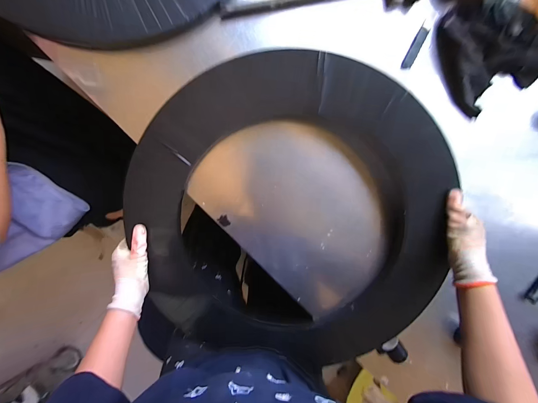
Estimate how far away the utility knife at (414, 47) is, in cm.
45.4
